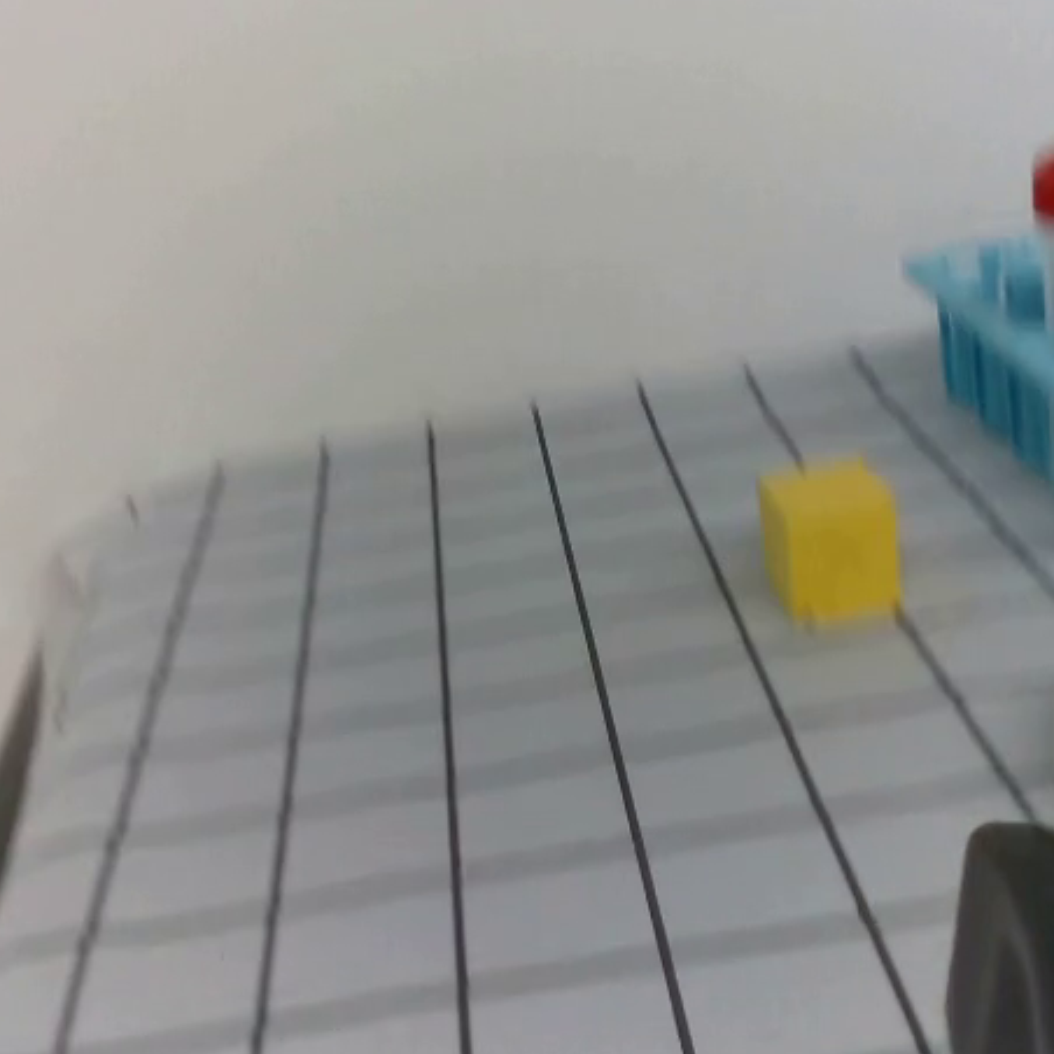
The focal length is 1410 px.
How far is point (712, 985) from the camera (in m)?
0.338
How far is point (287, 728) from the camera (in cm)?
46.2
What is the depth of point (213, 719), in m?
0.473
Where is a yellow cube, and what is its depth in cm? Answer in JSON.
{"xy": [831, 528], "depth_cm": 47.2}
